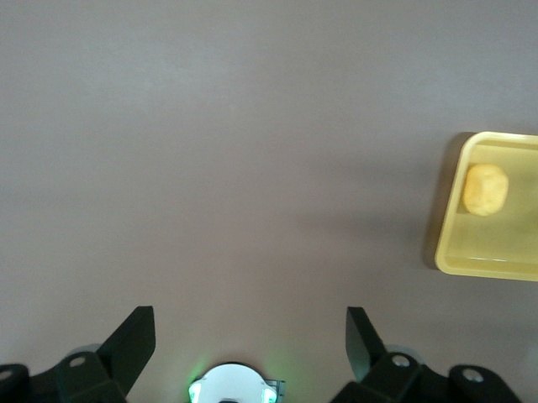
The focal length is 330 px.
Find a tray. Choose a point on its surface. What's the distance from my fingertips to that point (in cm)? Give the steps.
Where the fingertips would meet: at (251, 328), depth ≈ 16.4 cm
Tray: at (445, 251), depth ≈ 59.7 cm
Forward = object depth - fingertip depth = 59.7 - 16.4 = 43.3 cm
Right of the fingertips ≈ 33.2 cm
Down from the fingertips ≈ 2.3 cm
Straight-line distance = √(forward² + right² + down²) = √(43.3² + 33.2² + 2.3²) = 54.6 cm
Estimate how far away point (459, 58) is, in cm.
52.0
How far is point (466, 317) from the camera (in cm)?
64.5
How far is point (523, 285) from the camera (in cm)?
62.3
